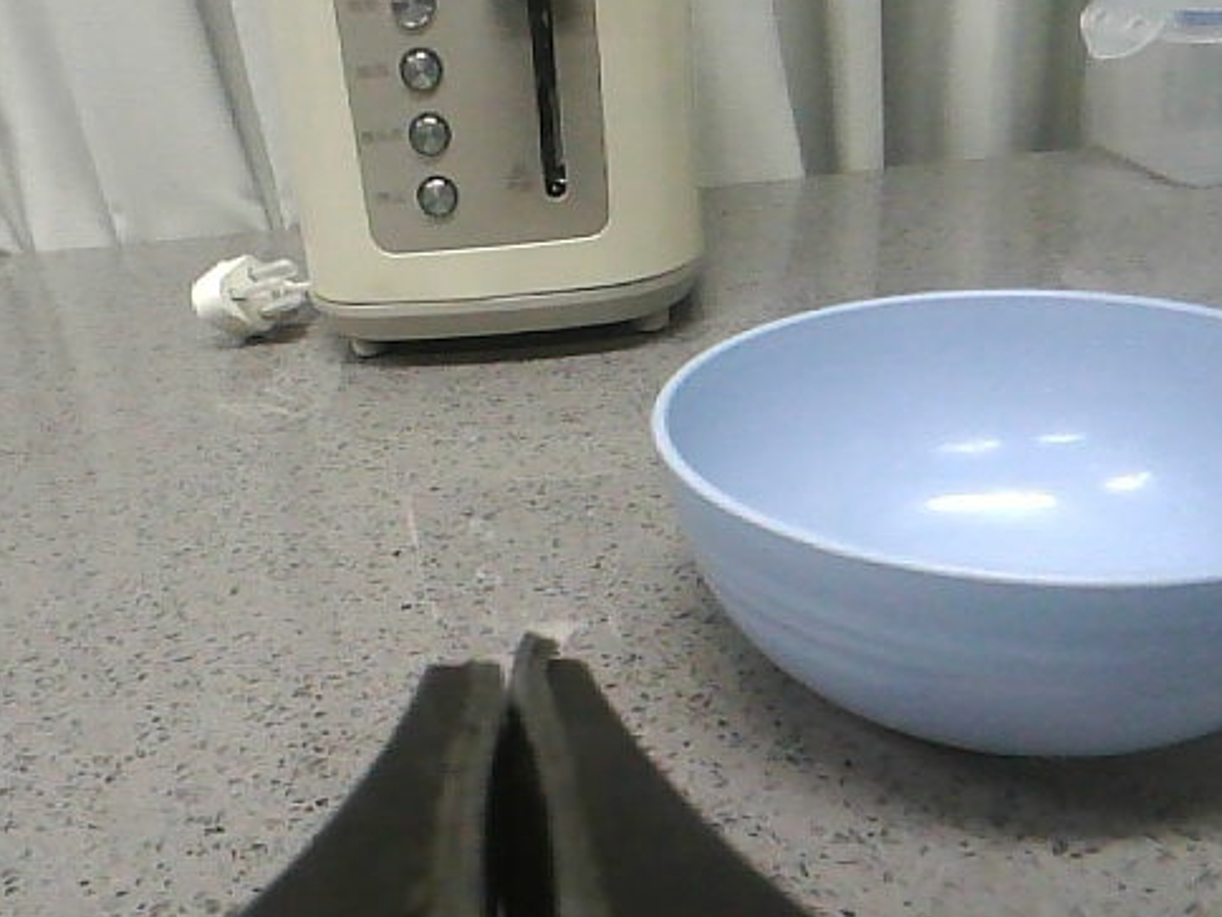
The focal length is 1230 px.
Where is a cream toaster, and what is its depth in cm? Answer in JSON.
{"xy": [488, 112], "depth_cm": 40.8}
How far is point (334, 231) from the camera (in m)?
0.436
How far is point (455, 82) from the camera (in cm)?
40.5
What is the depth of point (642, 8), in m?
0.397
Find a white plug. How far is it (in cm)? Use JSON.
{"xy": [251, 291], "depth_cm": 49.2}
